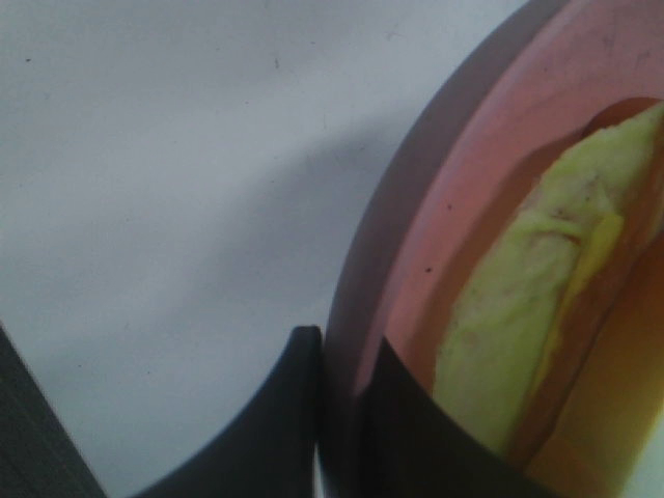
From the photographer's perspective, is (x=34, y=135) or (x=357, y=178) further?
(x=357, y=178)

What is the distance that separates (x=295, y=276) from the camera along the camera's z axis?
0.304m

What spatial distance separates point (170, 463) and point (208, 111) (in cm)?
18.4

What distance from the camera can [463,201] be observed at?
11.8cm

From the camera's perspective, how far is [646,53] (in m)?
0.126

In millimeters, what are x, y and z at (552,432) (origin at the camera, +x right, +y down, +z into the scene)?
(51, 47, 122)

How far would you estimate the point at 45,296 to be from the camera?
0.230 meters

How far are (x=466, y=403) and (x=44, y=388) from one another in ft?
0.650

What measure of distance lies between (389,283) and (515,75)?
0.040m

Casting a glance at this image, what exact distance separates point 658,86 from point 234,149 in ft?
0.633

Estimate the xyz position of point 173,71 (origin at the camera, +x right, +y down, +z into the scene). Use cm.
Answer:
(-7.5, -7.5, 24.8)

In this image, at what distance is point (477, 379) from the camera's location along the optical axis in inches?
4.84

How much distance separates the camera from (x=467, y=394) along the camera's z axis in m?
0.124

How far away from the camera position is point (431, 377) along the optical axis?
0.404 ft

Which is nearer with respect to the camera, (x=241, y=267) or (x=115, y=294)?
(x=115, y=294)

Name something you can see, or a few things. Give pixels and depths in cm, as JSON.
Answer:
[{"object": "sandwich", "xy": [519, 301], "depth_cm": 12.2}]

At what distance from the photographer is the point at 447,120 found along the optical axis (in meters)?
0.089

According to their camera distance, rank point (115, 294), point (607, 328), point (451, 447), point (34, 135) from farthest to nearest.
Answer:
point (115, 294) > point (34, 135) > point (607, 328) > point (451, 447)
